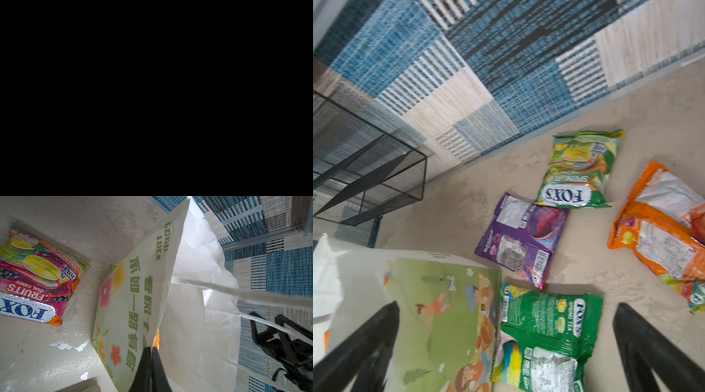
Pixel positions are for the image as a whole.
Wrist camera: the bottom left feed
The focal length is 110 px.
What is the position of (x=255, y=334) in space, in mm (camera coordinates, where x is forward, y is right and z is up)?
(306, 296, -114)

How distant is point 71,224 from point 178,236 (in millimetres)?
286

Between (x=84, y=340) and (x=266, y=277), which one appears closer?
(x=84, y=340)

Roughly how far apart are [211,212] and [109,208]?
447 millimetres

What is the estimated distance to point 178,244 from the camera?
0.272ft

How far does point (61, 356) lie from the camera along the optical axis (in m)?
0.24

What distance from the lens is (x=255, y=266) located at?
2.044 feet

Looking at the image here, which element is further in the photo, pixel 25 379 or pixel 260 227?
pixel 260 227

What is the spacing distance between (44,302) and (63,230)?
0.499 ft

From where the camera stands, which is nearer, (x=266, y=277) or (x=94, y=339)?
(x=94, y=339)

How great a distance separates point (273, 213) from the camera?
468mm

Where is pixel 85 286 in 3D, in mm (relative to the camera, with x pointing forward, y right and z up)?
(271, -161, 9)

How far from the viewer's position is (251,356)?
594 millimetres

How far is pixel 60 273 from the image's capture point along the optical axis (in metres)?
0.21

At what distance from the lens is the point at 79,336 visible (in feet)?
0.87

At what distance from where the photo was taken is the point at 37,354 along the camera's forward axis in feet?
0.72

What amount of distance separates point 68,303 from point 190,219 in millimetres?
284
